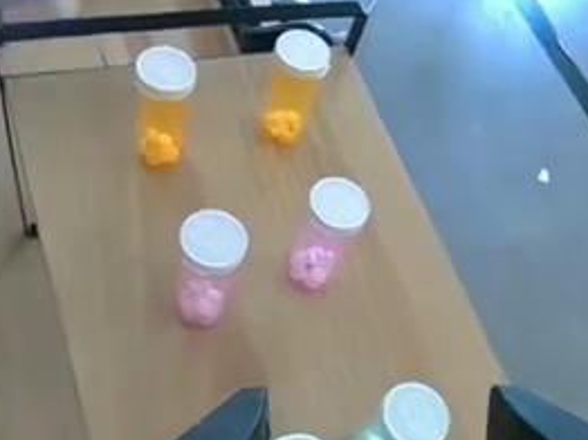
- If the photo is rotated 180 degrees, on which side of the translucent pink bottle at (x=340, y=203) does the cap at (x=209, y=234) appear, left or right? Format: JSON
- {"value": "right"}
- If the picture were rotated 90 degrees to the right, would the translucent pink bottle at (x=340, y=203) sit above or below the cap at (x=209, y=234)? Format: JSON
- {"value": "below"}
